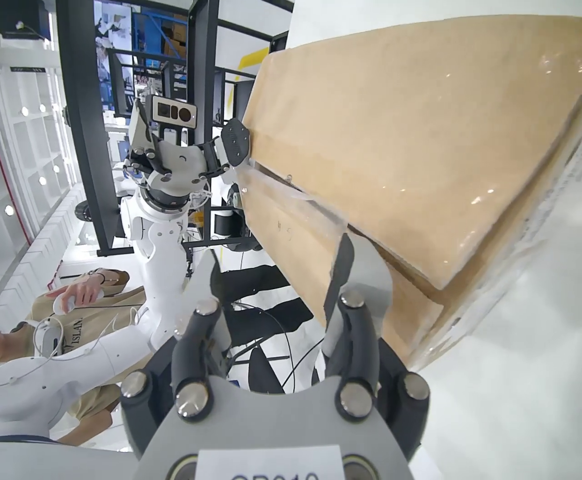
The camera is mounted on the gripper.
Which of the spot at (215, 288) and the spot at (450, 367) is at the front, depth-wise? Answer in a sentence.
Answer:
The spot at (215, 288) is closer.
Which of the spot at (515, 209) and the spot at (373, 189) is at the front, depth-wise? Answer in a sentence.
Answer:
The spot at (515, 209) is closer.
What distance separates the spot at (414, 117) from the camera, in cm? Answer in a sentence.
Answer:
That's 11.5 cm.
